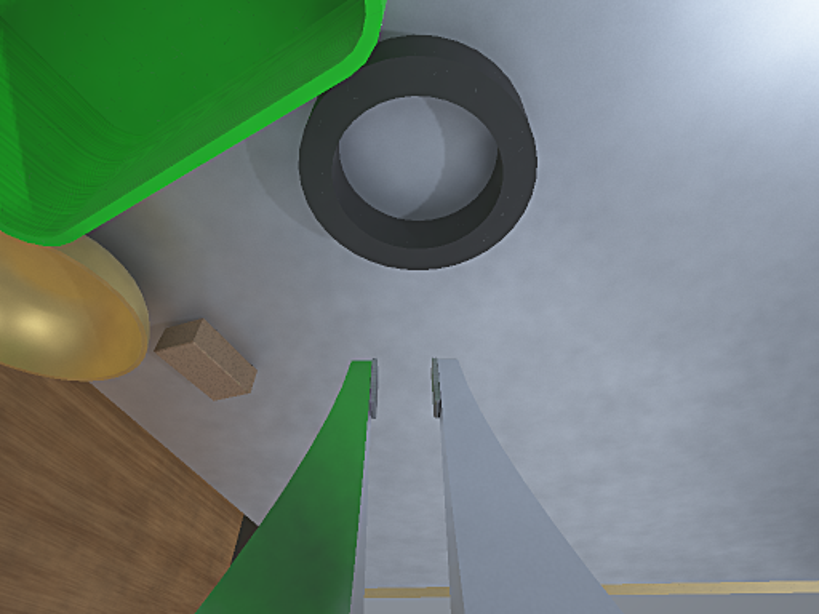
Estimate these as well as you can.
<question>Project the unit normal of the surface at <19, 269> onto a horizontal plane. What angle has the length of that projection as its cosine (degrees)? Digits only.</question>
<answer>88</answer>
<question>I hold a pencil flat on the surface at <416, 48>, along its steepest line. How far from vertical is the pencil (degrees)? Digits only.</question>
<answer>1</answer>
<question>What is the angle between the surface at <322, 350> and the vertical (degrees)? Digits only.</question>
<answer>90</answer>
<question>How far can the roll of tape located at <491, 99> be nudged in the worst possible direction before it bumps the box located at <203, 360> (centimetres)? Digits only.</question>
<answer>13.4</answer>
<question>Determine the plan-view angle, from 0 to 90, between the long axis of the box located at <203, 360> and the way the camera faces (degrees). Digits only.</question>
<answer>23</answer>
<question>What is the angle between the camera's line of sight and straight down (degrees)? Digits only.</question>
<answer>46</answer>
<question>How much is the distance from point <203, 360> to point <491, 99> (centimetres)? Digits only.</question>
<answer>24.5</answer>
